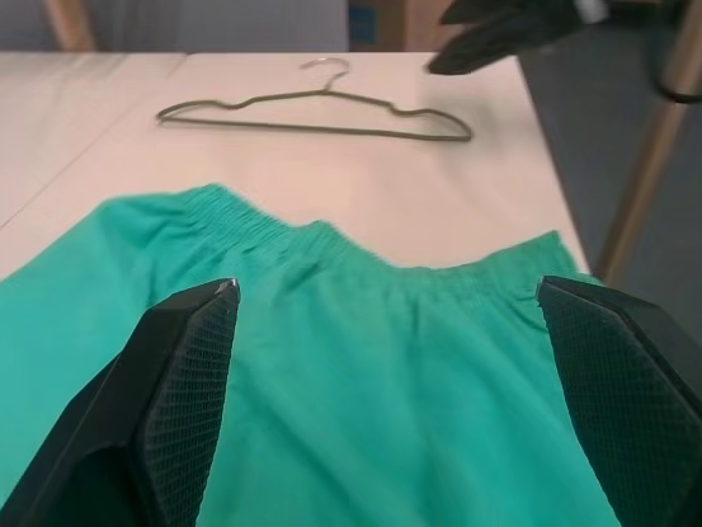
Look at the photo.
How far does the camera sit from pixel (x=403, y=227) in centimeters? Digits only.
32.1
Tell me the distance from the viewpoint to pixel (x=117, y=106). Report lengths in centimeters. Digits only.
49.4
How far is pixel (x=172, y=281) located from pixel (x=326, y=410) in centimeters? Digits only.
11.6
What's the distance to pixel (x=326, y=410) from the camera position in centimeters? Digits only.
19.8
Need the closer of pixel (x=687, y=493) and pixel (x=495, y=147) to the camera.
pixel (x=687, y=493)
